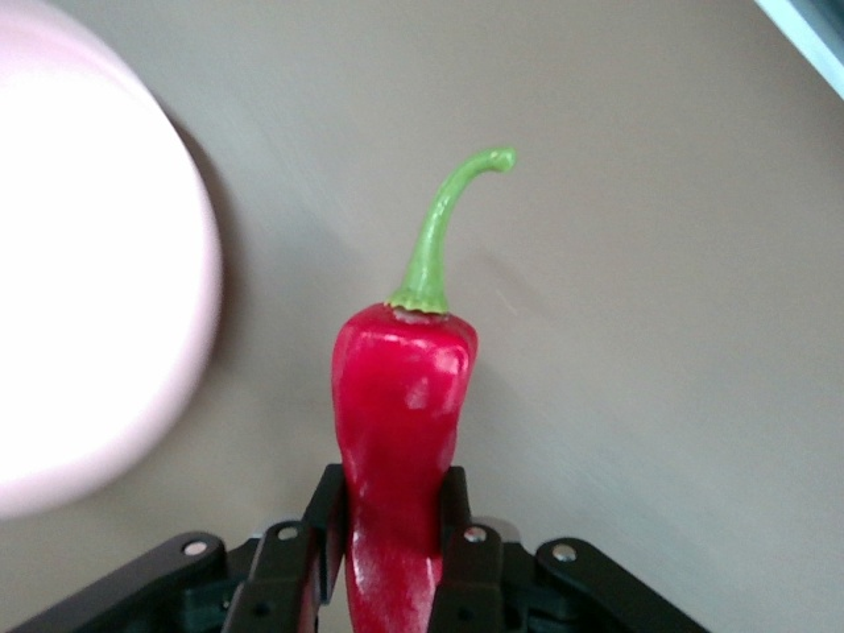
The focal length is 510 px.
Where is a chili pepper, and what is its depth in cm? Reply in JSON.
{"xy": [396, 462], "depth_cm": 13.4}
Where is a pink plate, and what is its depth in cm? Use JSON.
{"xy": [94, 343], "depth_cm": 21.4}
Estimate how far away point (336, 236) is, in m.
0.230
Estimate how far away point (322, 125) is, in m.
0.227
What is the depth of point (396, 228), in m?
0.232
